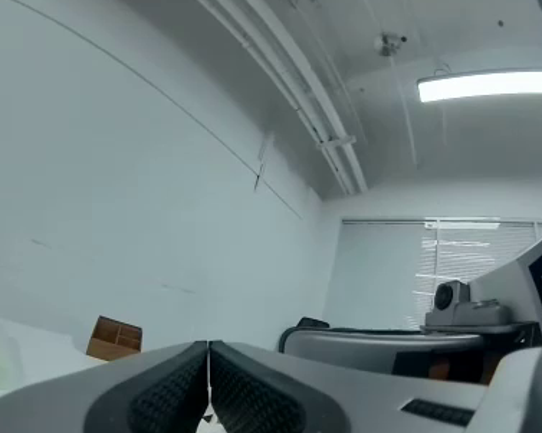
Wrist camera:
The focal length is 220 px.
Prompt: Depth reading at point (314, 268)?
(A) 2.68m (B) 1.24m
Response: (A)

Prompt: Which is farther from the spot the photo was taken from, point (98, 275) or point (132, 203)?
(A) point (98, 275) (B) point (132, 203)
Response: (B)

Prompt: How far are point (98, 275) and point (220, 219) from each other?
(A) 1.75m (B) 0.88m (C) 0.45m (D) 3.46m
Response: (B)

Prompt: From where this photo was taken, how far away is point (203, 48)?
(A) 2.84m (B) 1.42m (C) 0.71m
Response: (B)

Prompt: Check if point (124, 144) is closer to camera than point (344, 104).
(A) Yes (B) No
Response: (A)

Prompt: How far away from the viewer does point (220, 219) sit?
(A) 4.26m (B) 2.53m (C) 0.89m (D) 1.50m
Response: (D)

